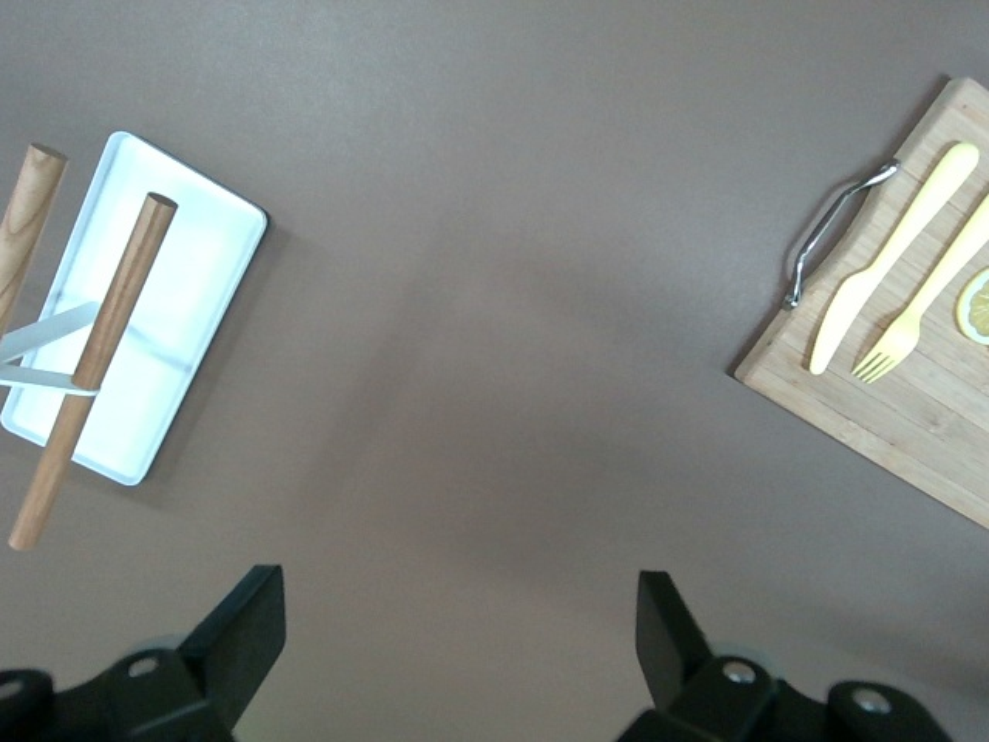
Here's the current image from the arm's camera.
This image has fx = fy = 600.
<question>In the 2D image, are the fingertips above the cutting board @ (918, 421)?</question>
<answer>No.</answer>
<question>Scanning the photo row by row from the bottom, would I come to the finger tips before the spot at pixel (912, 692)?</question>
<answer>No.</answer>
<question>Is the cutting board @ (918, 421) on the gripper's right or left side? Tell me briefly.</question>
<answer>The cutting board @ (918, 421)? right.</answer>
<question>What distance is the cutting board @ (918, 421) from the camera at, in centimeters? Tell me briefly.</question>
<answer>45.0 cm or so.</answer>
